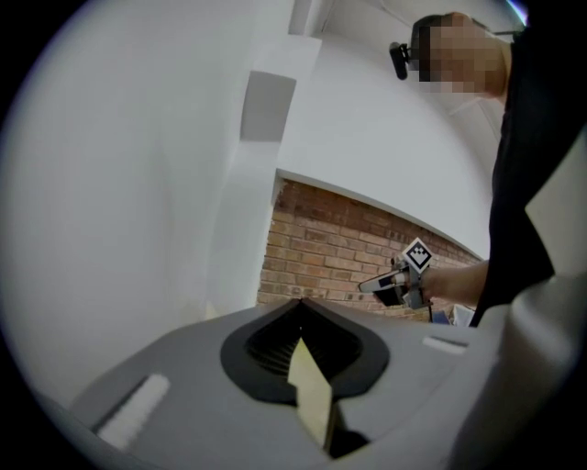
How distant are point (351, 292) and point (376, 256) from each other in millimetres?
258

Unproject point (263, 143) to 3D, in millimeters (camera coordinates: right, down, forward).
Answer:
(-113, -321, 434)

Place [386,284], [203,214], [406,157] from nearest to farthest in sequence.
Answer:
1. [386,284]
2. [203,214]
3. [406,157]

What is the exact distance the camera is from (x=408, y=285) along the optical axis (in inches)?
10.16

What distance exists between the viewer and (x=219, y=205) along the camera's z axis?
0.414m

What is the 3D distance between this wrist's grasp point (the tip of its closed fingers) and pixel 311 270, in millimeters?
588

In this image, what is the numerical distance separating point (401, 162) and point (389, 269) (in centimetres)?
64.1

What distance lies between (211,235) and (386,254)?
0.918 meters

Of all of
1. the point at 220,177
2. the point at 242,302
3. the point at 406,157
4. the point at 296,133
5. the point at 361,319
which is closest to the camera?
the point at 361,319

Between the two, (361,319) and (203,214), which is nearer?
(361,319)

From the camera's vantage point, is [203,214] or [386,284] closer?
[386,284]

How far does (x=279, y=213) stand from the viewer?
65.0 cm

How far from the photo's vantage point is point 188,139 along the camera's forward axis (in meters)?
0.193

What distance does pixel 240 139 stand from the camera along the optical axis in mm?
419

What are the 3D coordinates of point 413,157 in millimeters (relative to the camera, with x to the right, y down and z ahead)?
(709, -460, 618)

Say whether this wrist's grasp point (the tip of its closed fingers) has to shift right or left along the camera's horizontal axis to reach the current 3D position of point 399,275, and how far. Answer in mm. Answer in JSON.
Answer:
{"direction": "right", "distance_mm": 234}

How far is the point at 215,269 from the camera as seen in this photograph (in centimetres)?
41.4

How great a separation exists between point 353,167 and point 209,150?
1.791 feet

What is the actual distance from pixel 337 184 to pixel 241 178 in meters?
0.372

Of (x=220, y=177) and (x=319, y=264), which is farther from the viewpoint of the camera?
(x=319, y=264)

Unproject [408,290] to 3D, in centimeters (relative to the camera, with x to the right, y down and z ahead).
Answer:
(26.7, 13.5, 25.9)

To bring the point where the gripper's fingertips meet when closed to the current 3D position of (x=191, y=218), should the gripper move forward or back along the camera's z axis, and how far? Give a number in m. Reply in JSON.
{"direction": "forward", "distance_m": 0.173}

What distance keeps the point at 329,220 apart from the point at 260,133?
499 millimetres

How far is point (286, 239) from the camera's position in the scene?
2.154 feet

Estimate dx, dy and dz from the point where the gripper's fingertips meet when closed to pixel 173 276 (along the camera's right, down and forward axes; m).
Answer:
(-0.279, 0.043, 0.131)

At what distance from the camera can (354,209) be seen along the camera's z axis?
0.717 meters

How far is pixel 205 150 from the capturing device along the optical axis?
0.854 ft
